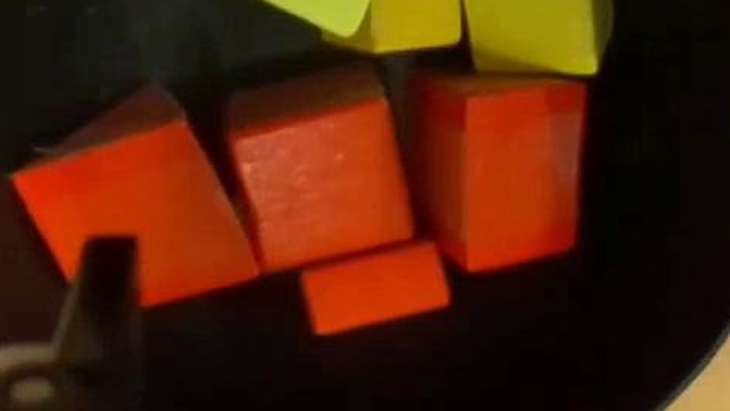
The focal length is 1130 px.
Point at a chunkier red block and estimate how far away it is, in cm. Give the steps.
Pixel: (498, 125)
Edges: (491, 268), (500, 75)
Span in pixels = √((500 − 491)² + (268 − 75)²) = 193 px
Real span ≈ 4.3 cm
Depth = focal length × real span / span in pixels = 1130 × 4.3 / 193 = 25.2 cm
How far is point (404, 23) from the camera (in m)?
0.253
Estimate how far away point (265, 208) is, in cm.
25.7
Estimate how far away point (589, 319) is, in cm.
26.5
